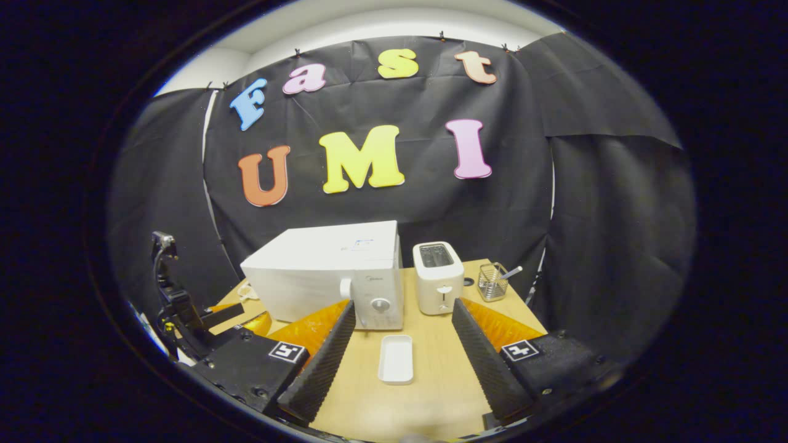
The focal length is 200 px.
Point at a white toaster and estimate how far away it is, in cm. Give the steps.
Position in the image: (438, 277)
Endpoints: (416, 280), (464, 275)
Size in the image = √((464 - 416)² + (280 - 275)²) = 48 px
Real size ≈ 12.2 cm
Depth = focal length × real size / size in the image = 200 × 12.2 / 48 = 50.8 cm
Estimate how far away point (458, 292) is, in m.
0.48
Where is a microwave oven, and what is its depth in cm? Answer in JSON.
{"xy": [327, 270], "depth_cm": 38.7}
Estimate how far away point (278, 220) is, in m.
0.84
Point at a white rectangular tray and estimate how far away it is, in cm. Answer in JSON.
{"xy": [395, 359], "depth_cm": 35.1}
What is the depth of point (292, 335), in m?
0.08
